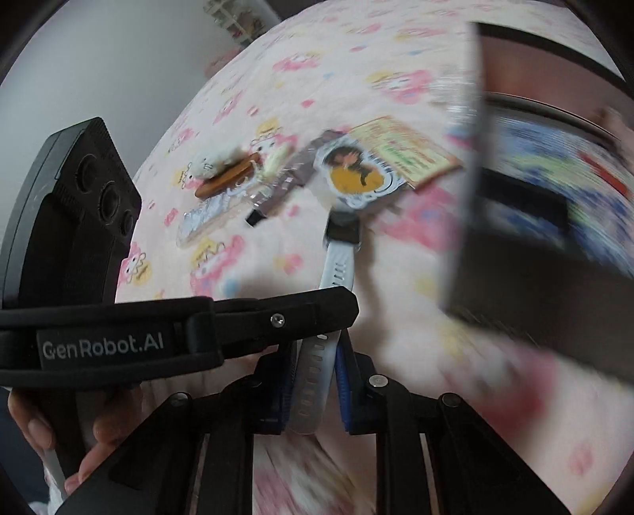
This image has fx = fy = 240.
The brown disc at (228, 178) is farther from the camera than the brown wrapper at (295, 174) by 0.04m.
The surface at (370, 255) is farther from the camera than the surface at (308, 383) by 0.06m.
The surface at (316, 233) is farther from the camera than the surface at (472, 329) by 0.08m.
The surface at (317, 116) is farther from the camera than the printed card at (408, 153) by 0.07m.
